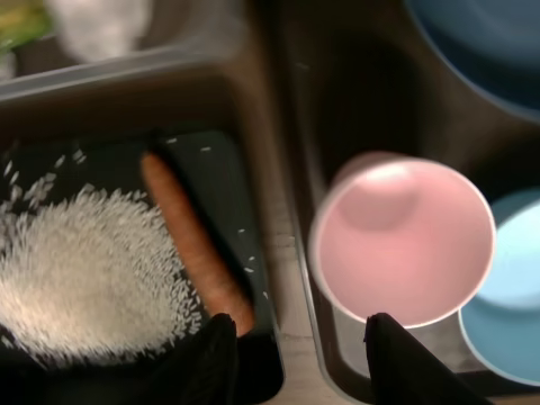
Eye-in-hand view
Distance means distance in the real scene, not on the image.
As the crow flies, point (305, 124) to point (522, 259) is 167 mm.
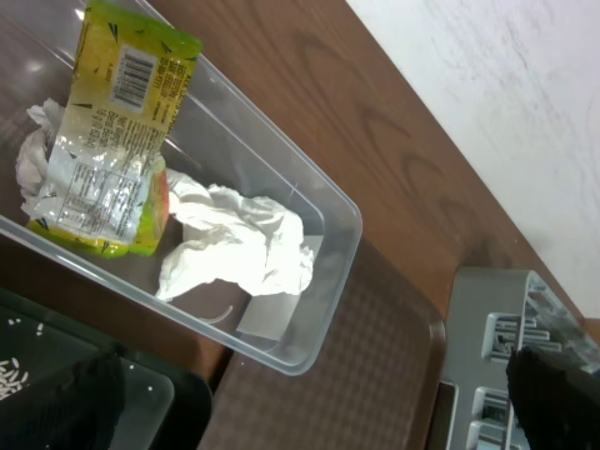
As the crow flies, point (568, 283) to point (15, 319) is 980 mm.
